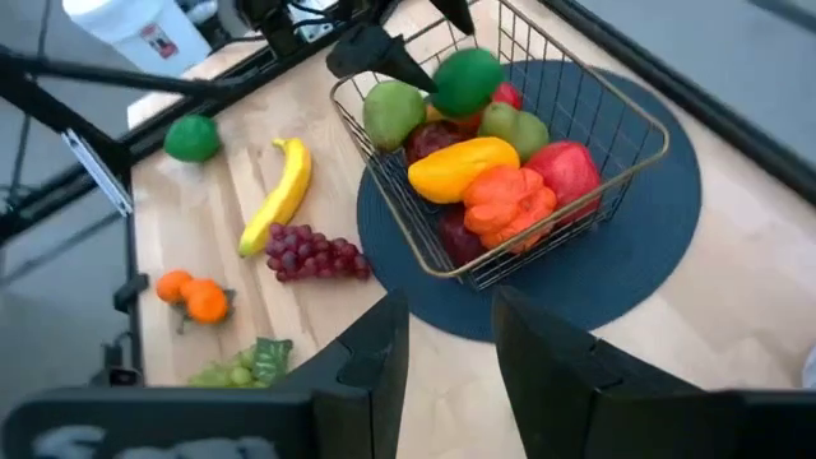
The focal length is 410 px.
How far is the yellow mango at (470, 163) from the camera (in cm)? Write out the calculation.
Physical span ≈ 10.5 cm
Edge pixels: (417, 193), (508, 143)
Span in pixels = √((508 − 417)² + (193 − 143)²) = 104 px
Distance from the camera = focal length × physical span ÷ span in pixels = 410 × 10.5 ÷ 104 = 41.4 cm
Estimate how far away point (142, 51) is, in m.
2.11
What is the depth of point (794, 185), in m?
0.38
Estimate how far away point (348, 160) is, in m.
0.58
